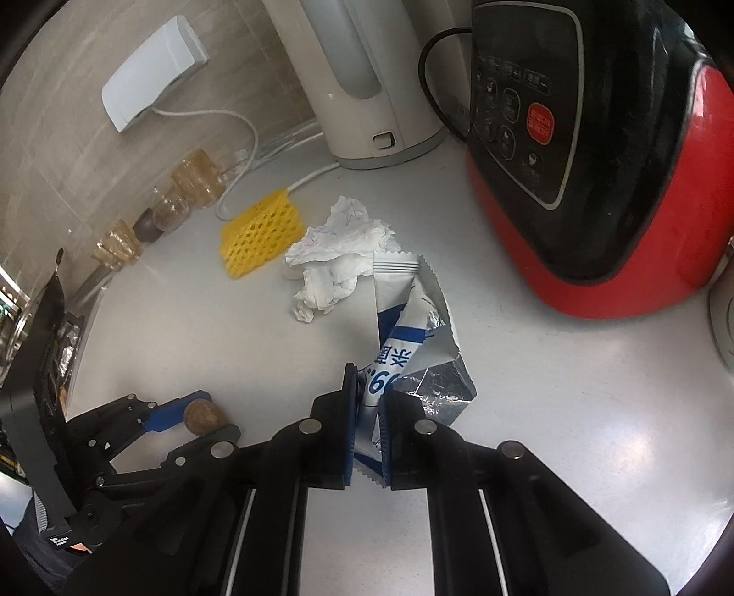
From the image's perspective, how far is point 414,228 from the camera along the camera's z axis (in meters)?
0.214

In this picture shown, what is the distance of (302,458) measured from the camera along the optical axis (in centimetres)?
6.8

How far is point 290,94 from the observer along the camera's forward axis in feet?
1.122

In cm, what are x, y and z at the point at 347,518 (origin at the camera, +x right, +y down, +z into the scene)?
(-1.0, 11.5, 11.8)

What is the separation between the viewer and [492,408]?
0.127 meters

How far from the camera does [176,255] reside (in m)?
0.362

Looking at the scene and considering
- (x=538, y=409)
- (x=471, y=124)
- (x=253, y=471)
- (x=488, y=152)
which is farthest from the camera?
(x=471, y=124)

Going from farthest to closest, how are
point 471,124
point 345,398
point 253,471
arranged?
point 471,124 > point 345,398 > point 253,471

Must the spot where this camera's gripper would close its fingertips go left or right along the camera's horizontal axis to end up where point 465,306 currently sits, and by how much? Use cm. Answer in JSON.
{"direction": "right", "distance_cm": 5.9}

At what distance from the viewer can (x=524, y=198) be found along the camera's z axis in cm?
12.1

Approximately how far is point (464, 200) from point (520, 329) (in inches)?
4.79

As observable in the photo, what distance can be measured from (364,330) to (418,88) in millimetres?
233

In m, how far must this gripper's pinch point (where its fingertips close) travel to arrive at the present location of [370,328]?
0.054

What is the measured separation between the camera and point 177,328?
0.259m

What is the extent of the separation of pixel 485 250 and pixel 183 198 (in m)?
0.484

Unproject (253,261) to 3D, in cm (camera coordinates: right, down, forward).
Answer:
(-10.5, -3.9, 24.8)

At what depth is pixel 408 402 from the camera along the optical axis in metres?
0.095

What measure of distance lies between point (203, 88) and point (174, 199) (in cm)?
20.3

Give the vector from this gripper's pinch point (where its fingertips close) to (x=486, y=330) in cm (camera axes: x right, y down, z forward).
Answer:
(6.8, -2.0, 2.1)

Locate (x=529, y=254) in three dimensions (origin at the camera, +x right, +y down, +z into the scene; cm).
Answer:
(8.8, -2.6, 13.2)

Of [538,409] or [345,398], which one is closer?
[345,398]

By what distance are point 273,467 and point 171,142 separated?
54.6cm

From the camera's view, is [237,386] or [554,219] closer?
[554,219]

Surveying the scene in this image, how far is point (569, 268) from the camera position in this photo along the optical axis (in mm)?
105

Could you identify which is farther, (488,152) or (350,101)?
(350,101)

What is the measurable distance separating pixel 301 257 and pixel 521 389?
0.153 metres

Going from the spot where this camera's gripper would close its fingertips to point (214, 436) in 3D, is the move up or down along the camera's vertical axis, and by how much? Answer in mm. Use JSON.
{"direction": "down", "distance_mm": 48}
